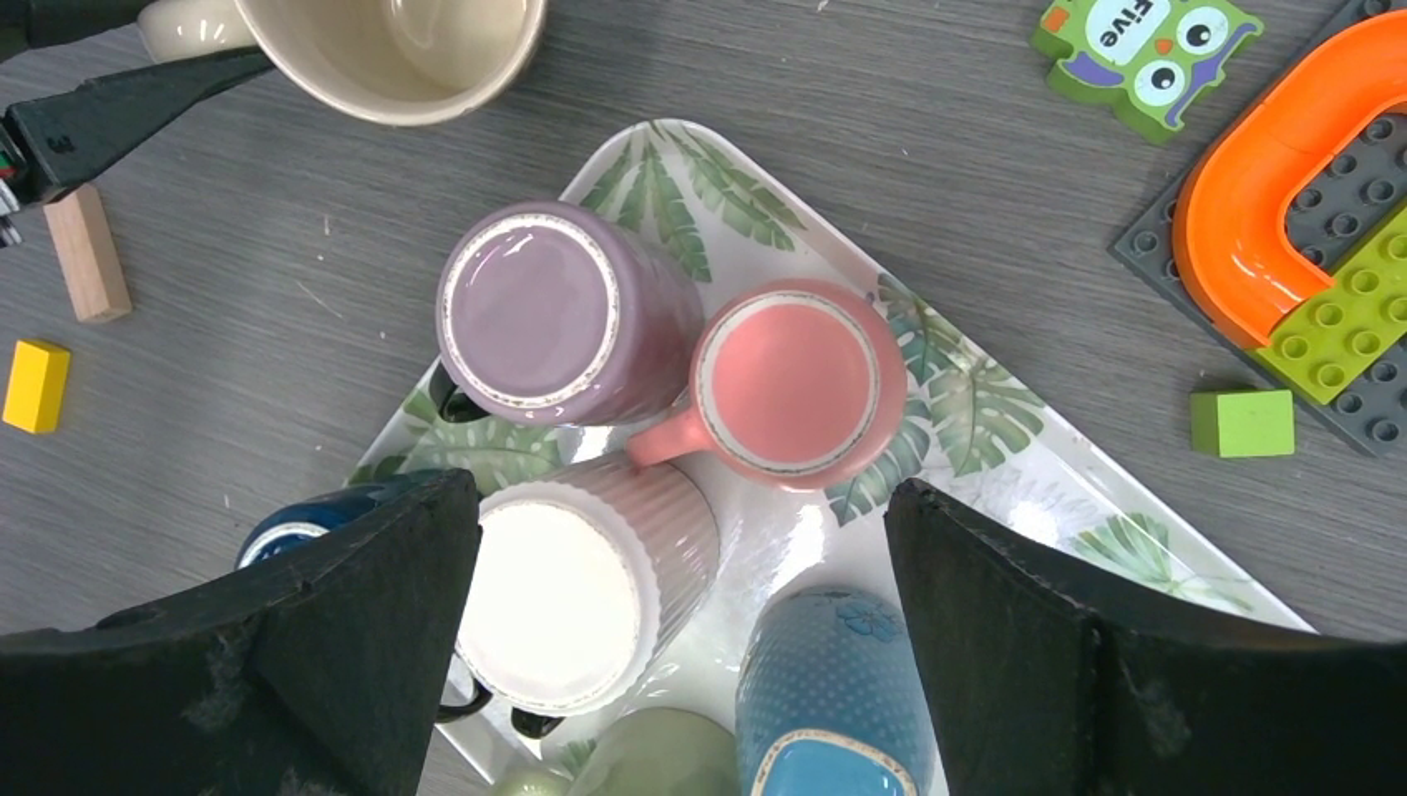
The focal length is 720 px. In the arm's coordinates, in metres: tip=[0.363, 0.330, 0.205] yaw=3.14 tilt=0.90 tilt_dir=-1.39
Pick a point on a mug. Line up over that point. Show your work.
Mug: pixel (798, 377)
Where the gripper would land: (739, 466)
Error right in the image ≈ 0.019 m
Error up in the image ≈ 0.027 m
Image right, in the arm's axes = (cos(yaw), sin(yaw)) = (cos(3.14), sin(3.14)) = (-1.000, 0.002)
Image up, in the arm's axes = (-sin(yaw), cos(yaw)) = (-0.002, -1.000)
Move = error right × image right + error up × image up = 0.019 × (-1.000, 0.002) + 0.027 × (-0.002, -1.000) = (-0.019, -0.027) m
Target = tip + move = (0.363, 0.330) + (-0.019, -0.027) = (0.344, 0.303) m
Distance to move = √((-0.019)² + (-0.027)²) = 0.033 m
Already lined up (within 0.02 m)? 0.033 ≥ 0.02, so no
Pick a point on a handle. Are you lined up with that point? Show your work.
Handle: pixel (676, 438)
Where the gripper would land: (739, 466)
Error right in the image ≈ -0.025 m
Error up in the image ≈ 0.008 m
Image right, in the arm's axes = (cos(yaw), sin(yaw)) = (cos(3.14), sin(3.14)) = (-1.000, 0.002)
Image up, in the arm's axes = (-sin(yaw), cos(yaw)) = (-0.002, -1.000)
Move = error right × image right + error up × image up = -0.025 × (-1.000, 0.002) + 0.008 × (-0.002, -1.000) = (0.025, -0.008) m
Target = tip + move = (0.363, 0.330) + (0.025, -0.008) = (0.388, 0.322) m
Distance to move = √(0.025² + (-0.008)²) = 0.026 m
Lined up (within 0.02 m)? 0.026 ≥ 0.02, so no
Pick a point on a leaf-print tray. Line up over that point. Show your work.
Leaf-print tray: pixel (666, 181)
Where the gripper would land: (739, 466)
Error right in the image ≈ -0.050 m
Error up in the image ≈ 0.124 m
Image right, in the arm's axes = (cos(yaw), sin(yaw)) = (cos(3.14), sin(3.14)) = (-1.000, 0.002)
Image up, in the arm's axes = (-sin(yaw), cos(yaw)) = (-0.002, -1.000)
Move = error right × image right + error up × image up = -0.050 × (-1.000, 0.002) + 0.124 × (-0.002, -1.000) = (0.050, -0.124) m
Target = tip + move = (0.363, 0.330) + (0.050, -0.124) = (0.413, 0.206) m
Distance to move = √(0.050² + (-0.124)²) = 0.134 m
Already lined up (within 0.02 m)? 0.134 ≥ 0.02, so no
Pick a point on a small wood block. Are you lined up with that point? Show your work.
Small wood block: pixel (95, 256)
Where the gripper would land: (739, 466)
Error right in the image ≈ -0.377 m
Error up in the image ≈ 0.105 m
Image right, in the arm's axes = (cos(yaw), sin(yaw)) = (cos(3.14), sin(3.14)) = (-1.000, 0.002)
Image up, in the arm's axes = (-sin(yaw), cos(yaw)) = (-0.002, -1.000)
Move = error right × image right + error up × image up = -0.377 × (-1.000, 0.002) + 0.105 × (-0.002, -1.000) = (0.377, -0.106) m
Target = tip + move = (0.363, 0.330) + (0.377, -0.106) = (0.740, 0.224) m
Distance to move = √(0.377² + (-0.106)²) = 0.392 m
Lined up (within 0.02 m)? 0.392 ≥ 0.02, so no
